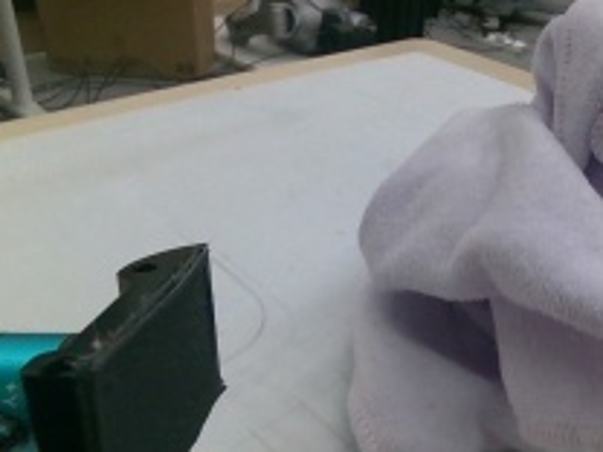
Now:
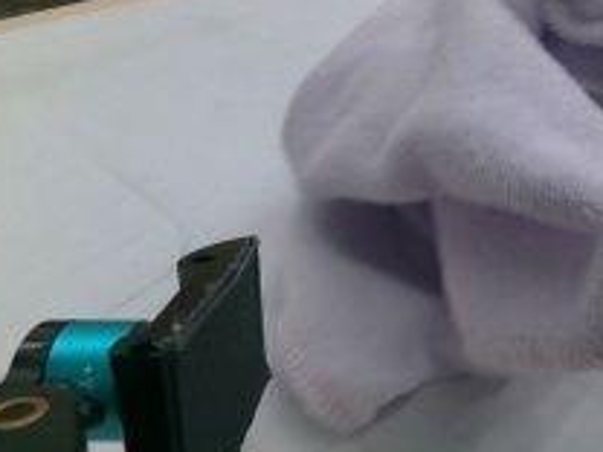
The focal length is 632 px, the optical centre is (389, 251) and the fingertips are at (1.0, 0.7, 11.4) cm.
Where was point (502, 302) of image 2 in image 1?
[548, 393]
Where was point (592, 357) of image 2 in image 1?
out of view
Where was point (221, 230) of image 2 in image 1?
[296, 306]
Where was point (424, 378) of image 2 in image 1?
[478, 450]
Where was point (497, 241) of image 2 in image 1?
[544, 340]
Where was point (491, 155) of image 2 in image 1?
[538, 272]
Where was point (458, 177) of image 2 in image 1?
[511, 287]
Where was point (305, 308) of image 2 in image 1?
[376, 383]
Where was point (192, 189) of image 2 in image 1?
[270, 269]
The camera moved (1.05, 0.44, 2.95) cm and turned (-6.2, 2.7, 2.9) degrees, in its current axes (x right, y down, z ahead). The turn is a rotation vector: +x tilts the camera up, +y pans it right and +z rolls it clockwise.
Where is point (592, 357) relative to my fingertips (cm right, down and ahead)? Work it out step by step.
In image 1: out of view, so can't triangulate
Depth by eye ≈ 10.9 cm
Right of the camera = (x - centre x) × depth / focal length = (592 - 389) × 10.9 / 632 = 3.5 cm
Down from the camera = (y - centre y) × depth / focal length = (357 - 251) × 10.9 / 632 = 1.8 cm
Offset = (right, down, depth) - fingertips = (3.5, 1.8, 10.9) - (1.0, 0.7, 11.4) = (2.5, 1.1, -0.5) cm
Between the fingers? maybe
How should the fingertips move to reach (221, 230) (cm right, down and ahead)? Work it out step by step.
In image 1: (296, 306)
Lens distortion: small
Corrected for the turn = (296, 306) rotated by (6.2, -2.7, -2.9) degrees = (267, 243)
Parallax in x = 267 - 221 = 46 px
Pixels from centre = 267 - 389 = -122 px
Depth = (focal length × move right - pixels from centre × move ahead) / parallax = (632 × 1.05 - (-122) × 2.95) / 46 = (663.6 - (-359.9)) / 46 = 1023.5 / 46 = 22.2 cm
Right of the camera = (x - centre x) × depth / focal length = (221 - 389) × 22.2 / 632 = -5.9 cm
Down from the camera = (y - centre y) × depth / focal length = (230 - 251) × 22.2 / 632 = -0.7 cm
Offset = (right, down, depth) - fingertips = (-5.9, -0.7, 22.2) - (1.0, 0.7, 11.4) = (-6.9, -1.4, 10.8) cm
Between the fingers? no
